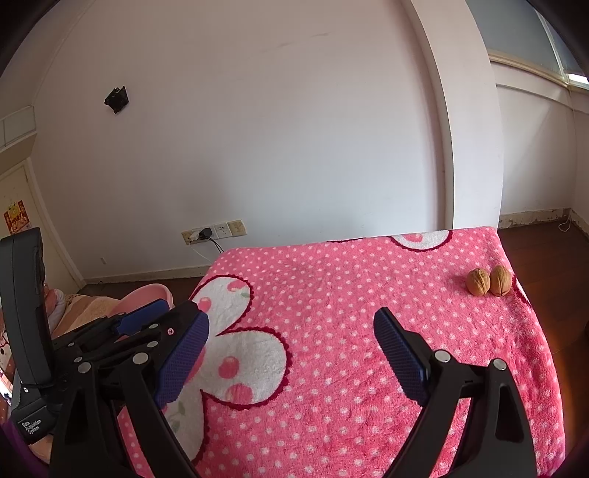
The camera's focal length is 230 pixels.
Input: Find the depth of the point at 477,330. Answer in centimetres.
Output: 17.4 centimetres
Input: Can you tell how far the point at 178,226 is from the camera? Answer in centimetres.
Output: 122.3 centimetres
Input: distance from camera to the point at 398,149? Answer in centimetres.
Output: 78.0 centimetres
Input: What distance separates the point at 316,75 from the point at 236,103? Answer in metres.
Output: 0.348 metres
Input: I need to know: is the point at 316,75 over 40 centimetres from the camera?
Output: yes
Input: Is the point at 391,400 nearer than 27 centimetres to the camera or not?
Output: yes
